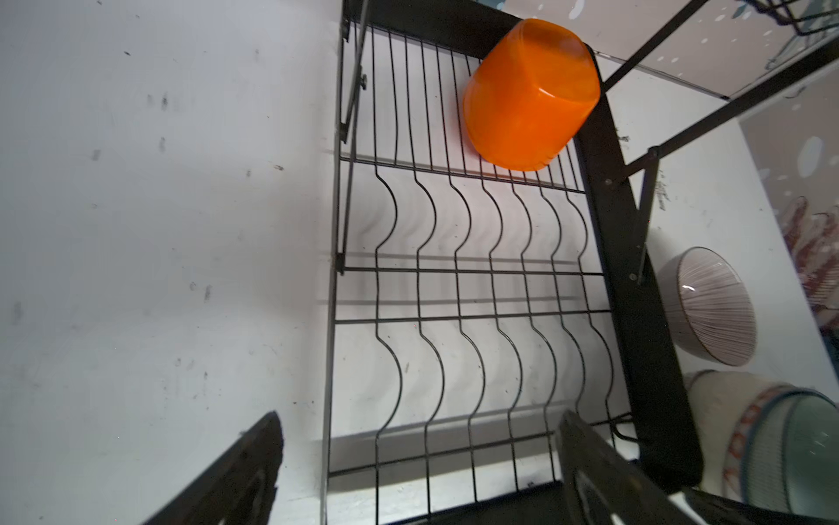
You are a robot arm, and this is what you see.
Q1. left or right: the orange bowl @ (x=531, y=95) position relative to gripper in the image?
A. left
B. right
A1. B

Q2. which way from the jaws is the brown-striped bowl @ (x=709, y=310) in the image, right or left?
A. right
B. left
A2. A

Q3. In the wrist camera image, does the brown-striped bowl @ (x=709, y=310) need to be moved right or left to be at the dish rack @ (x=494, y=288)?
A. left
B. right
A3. A

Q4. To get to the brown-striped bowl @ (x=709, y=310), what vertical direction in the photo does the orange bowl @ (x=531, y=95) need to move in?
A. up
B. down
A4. B

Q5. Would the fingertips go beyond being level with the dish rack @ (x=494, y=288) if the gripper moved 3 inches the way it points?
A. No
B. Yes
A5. A

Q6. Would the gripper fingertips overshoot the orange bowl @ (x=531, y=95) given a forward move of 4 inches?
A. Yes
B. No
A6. B

